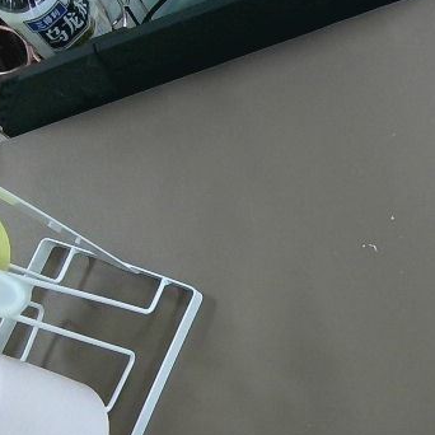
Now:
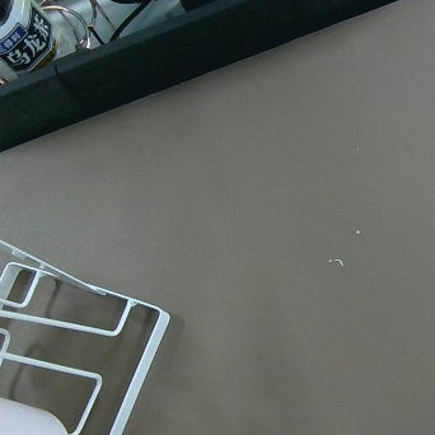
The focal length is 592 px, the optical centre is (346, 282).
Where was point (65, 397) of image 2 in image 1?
[97, 373]
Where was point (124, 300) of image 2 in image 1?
[157, 279]
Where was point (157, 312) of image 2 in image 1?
[190, 291]
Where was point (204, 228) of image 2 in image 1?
[237, 209]
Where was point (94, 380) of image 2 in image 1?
[127, 356]
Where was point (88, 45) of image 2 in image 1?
[125, 24]
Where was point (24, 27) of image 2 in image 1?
[64, 4]
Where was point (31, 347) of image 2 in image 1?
[64, 322]
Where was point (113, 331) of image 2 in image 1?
[147, 308]
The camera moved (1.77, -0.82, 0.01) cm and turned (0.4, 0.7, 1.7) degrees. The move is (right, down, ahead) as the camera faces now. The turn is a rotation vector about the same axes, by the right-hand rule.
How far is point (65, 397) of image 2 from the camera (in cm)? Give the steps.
In image 1: (97, 373)
Lens distortion: small
With the camera's turn undone = (97, 373) rotated by (-0.4, -0.7, -1.7) degrees = (91, 385)
Parallax in x = 91 - 65 = 26 px
Pixels from centre = 91 - 346 = -255 px
Depth = (focal length * move right - pixels from centre * move ahead) / parallax = (592 * 1.77 - (-255) * 0.01) / 26 = (1047.84 - (-2.55)) / 26 = 1050.39 / 26 = 40.4 cm
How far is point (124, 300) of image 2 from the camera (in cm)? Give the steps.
In image 1: (157, 279)
Lens distortion: small
With the camera's turn undone = (157, 279) rotated by (-0.4, -0.7, -1.7) degrees = (149, 289)
Parallax in x = 149 - 124 = 25 px
Pixels from centre = 149 - 346 = -197 px
Depth = (focal length * move right - pixels from centre * move ahead) / parallax = (592 * 1.77 - (-197) * 0.01) / 25 = (1047.84 - (-1.97)) / 25 = 1049.81 / 25 = 42.0 cm
